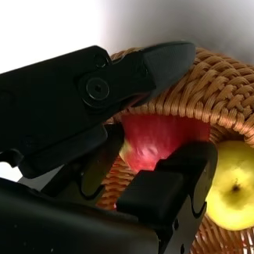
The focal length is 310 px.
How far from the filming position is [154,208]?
0.101 m

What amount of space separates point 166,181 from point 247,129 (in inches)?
1.72

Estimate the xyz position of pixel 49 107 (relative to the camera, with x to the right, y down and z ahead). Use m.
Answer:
(-0.020, -0.005, 0.082)

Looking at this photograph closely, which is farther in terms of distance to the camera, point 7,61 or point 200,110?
point 7,61

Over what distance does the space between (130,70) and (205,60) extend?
2.26 inches

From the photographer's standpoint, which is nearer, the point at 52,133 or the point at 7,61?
the point at 52,133

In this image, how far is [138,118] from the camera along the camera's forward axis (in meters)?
0.147

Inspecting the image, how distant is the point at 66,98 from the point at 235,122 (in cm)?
7.4

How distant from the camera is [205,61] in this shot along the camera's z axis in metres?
0.139

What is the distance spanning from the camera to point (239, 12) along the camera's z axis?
0.157 m

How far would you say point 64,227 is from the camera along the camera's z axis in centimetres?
6.3

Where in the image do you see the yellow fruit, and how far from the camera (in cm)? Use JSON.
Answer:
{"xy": [244, 186], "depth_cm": 16.2}

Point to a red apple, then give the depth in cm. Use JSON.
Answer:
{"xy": [156, 133], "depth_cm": 14.6}

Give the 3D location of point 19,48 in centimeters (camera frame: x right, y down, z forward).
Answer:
(-6.8, -5.0, 20.9)

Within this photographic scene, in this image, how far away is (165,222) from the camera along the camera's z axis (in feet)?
0.332

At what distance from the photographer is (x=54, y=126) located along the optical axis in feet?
0.268

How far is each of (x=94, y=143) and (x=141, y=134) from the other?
6.0 centimetres

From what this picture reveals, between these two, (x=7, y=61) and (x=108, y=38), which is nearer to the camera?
(x=108, y=38)

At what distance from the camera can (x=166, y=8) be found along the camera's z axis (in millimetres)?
166
